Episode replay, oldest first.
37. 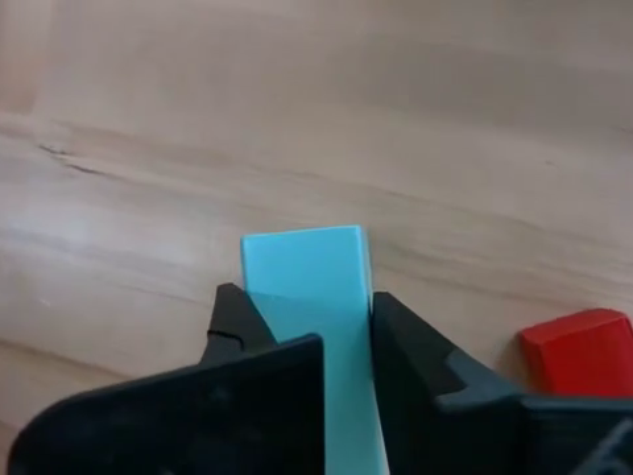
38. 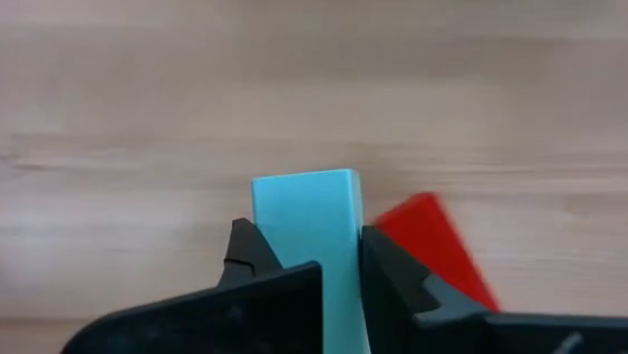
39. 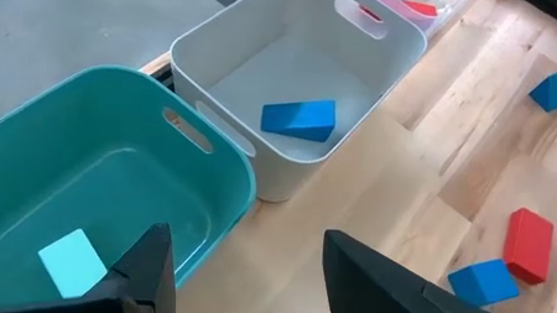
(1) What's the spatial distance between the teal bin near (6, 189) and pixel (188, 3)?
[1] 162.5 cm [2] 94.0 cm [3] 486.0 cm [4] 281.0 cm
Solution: 1
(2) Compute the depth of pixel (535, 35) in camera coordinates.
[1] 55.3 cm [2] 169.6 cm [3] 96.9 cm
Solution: 1
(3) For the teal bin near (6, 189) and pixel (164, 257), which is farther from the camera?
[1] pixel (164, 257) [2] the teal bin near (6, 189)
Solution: 2
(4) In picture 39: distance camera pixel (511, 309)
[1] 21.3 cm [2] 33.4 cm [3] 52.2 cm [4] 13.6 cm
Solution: 2
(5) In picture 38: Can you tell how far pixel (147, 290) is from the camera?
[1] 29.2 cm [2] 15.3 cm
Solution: 2
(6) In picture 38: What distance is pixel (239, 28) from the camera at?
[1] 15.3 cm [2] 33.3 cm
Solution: 1
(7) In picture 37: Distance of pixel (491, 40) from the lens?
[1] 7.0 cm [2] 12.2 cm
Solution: 2
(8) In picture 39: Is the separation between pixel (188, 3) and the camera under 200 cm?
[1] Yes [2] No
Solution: 1
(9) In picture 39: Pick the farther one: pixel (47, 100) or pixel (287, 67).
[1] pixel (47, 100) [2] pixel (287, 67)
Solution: 2
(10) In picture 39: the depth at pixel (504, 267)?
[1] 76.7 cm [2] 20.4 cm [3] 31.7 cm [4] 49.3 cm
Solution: 3
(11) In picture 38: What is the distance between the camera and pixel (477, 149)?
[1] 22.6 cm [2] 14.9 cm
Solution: 2
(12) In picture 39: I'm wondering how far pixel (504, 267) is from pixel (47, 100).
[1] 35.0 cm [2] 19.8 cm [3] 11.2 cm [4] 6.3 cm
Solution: 1
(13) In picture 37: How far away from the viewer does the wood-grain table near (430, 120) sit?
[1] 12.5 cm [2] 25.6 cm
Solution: 1
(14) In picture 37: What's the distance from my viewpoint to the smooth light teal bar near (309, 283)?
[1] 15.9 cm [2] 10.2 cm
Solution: 2
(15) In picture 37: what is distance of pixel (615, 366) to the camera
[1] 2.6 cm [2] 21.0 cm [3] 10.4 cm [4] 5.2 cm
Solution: 3
